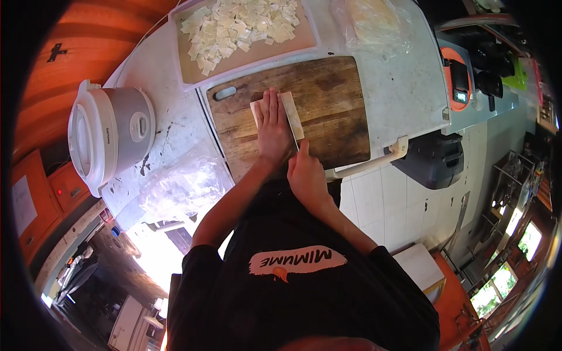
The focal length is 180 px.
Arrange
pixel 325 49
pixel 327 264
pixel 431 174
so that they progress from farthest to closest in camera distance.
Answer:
pixel 431 174 → pixel 325 49 → pixel 327 264

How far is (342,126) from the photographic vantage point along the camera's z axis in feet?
1.45

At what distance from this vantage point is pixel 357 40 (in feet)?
1.05

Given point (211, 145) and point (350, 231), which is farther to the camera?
point (211, 145)

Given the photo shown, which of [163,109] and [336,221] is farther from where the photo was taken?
[163,109]

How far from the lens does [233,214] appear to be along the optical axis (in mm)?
373

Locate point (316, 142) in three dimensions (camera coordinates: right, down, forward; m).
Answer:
(0.072, -0.090, 0.460)

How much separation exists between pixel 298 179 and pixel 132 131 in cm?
43.1

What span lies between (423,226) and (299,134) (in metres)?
2.29

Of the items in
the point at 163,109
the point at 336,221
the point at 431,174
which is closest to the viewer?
the point at 336,221

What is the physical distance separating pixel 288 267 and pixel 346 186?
1393mm

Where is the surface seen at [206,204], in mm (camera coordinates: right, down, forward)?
(-256, 88, 521)

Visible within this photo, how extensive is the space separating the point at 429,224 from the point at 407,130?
7.041 feet

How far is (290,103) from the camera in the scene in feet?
1.27

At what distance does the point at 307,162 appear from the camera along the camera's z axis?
13.57 inches

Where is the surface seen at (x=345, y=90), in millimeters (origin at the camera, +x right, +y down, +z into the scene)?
(145, -220, 404)

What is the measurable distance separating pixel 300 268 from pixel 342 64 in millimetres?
450

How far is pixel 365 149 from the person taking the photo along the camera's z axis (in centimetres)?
46.7

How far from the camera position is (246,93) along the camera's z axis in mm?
406

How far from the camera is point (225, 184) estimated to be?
1.666 feet

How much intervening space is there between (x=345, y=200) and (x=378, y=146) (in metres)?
1.18

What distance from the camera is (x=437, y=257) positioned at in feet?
6.33

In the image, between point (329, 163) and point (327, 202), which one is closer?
point (327, 202)
